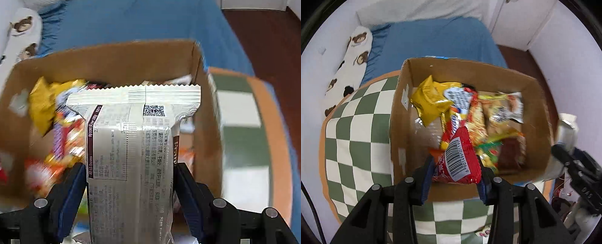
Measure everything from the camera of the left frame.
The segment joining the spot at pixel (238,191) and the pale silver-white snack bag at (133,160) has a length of 225 millimeters.
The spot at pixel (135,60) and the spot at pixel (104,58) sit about 52 millimeters from each other.
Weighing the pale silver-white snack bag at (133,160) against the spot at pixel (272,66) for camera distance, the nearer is the pale silver-white snack bag at (133,160).
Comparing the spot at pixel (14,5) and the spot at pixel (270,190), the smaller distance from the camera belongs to the spot at pixel (270,190).
